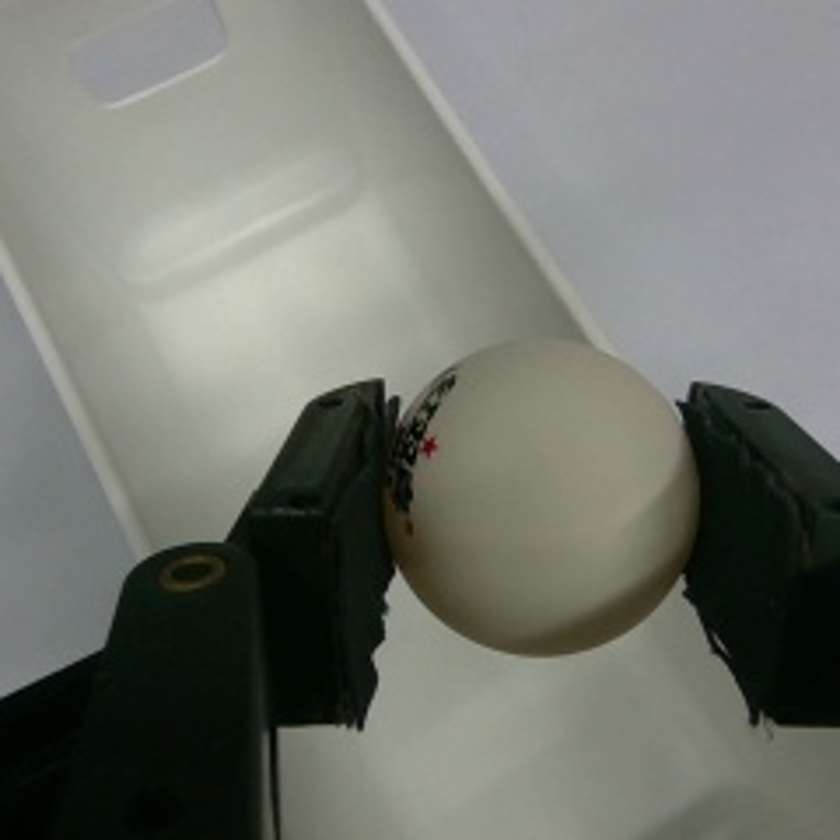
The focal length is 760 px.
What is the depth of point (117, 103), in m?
0.207
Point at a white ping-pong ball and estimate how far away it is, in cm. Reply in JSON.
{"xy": [540, 495], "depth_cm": 8.6}
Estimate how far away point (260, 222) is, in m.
0.253
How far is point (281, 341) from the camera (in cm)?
24.2
